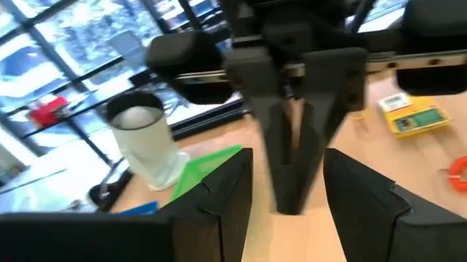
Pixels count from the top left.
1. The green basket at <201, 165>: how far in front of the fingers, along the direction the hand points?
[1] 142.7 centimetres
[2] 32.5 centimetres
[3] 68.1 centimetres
[2]
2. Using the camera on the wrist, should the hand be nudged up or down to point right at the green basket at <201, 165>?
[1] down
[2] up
[1]
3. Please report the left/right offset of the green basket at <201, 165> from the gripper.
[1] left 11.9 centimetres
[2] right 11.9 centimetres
[1]
